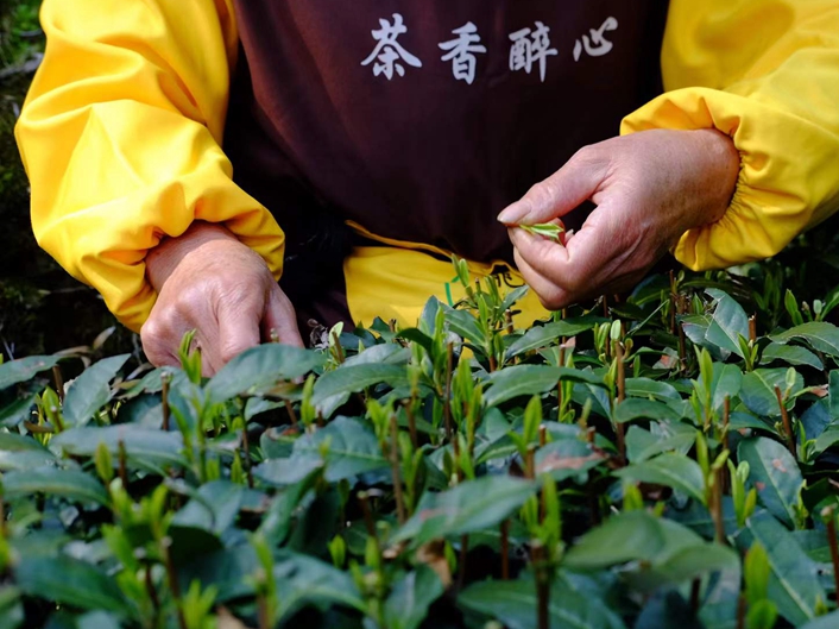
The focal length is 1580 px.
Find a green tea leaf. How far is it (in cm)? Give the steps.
Position in the image: (465, 508)
Edge pixels: (392, 538), (535, 484)
Size in pixels = sqrt((535 - 392)^2 + (538 - 484)^2) = 153 px
Actual size ≈ 8.5 cm
Distance from the camera = focal length * actual size / size in pixels = 1580 * 8.5 / 153 = 87.8 cm
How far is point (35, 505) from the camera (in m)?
0.974
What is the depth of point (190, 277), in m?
1.270
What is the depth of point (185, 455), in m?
0.966
